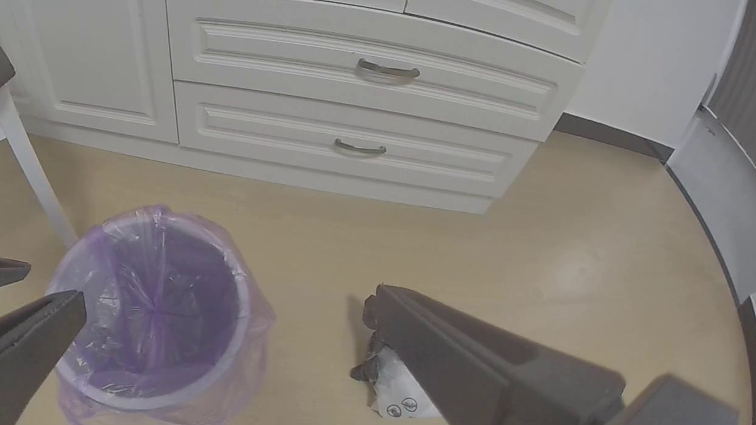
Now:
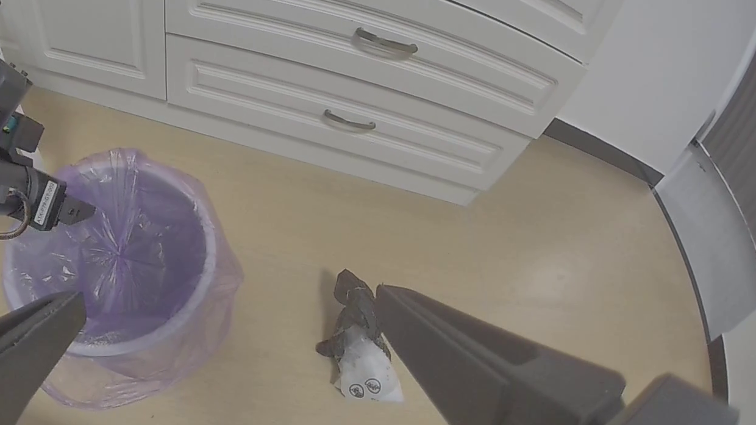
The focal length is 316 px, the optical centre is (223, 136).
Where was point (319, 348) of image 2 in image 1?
[353, 373]
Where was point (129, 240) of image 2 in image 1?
[163, 295]
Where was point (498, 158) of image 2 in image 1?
[508, 164]
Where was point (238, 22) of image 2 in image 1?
[243, 65]
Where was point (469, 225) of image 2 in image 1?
[487, 233]
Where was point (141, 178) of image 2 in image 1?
[169, 234]
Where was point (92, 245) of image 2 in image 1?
[128, 304]
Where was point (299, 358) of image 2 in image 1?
[335, 386]
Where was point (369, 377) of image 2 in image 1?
[404, 396]
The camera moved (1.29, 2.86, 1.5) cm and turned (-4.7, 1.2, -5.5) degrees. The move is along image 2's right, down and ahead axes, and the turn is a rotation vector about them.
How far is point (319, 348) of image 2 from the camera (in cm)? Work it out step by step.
In image 1: (353, 373)
Lens distortion: too large to triangulate
Depth ≈ 44.7 cm
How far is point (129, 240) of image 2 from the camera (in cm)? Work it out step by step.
In image 1: (163, 295)
Lens distortion: too large to triangulate
Depth ≈ 39.3 cm
